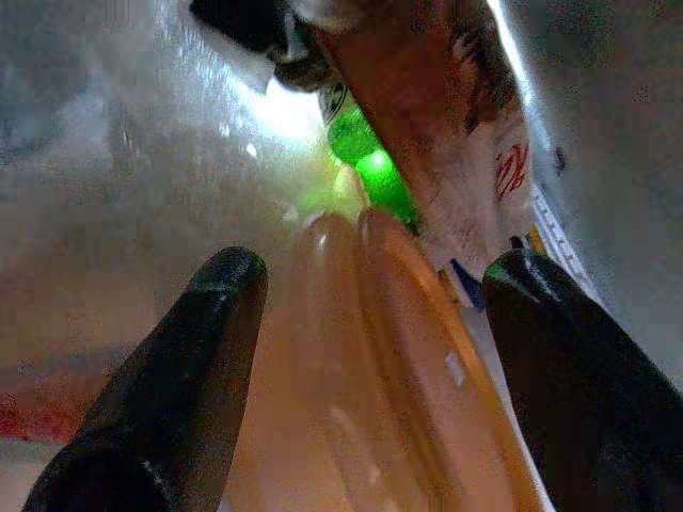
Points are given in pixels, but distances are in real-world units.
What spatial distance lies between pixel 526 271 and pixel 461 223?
0.211 meters

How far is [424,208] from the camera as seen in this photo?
28.6 centimetres

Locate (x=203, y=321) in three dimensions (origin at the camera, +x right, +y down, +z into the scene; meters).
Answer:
(-0.023, 0.011, 0.070)

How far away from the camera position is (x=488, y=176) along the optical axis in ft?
0.872

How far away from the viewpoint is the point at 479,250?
30.1cm

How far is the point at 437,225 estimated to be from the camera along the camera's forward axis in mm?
295

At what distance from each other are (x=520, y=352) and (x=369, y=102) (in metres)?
0.201

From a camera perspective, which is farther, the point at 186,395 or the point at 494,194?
the point at 494,194

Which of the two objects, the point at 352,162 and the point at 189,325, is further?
the point at 352,162

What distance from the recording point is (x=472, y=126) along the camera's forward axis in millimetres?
252

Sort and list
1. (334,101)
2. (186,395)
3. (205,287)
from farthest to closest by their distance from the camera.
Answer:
(334,101) > (205,287) > (186,395)

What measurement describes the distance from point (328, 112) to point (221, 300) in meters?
0.329

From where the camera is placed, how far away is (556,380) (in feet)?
0.229

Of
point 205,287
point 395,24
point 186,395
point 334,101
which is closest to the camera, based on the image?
point 186,395

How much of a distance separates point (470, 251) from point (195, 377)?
0.867 ft

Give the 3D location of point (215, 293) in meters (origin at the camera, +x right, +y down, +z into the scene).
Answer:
(-0.024, 0.007, 0.077)

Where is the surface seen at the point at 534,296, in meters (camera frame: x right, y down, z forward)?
(0.033, 0.008, 0.078)

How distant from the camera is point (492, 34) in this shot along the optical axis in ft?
0.815

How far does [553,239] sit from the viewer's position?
0.523 metres

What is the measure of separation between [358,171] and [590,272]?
0.271 meters

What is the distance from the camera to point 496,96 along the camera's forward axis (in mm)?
251

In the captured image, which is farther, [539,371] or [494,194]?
[494,194]

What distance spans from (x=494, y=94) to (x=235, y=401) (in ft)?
0.765
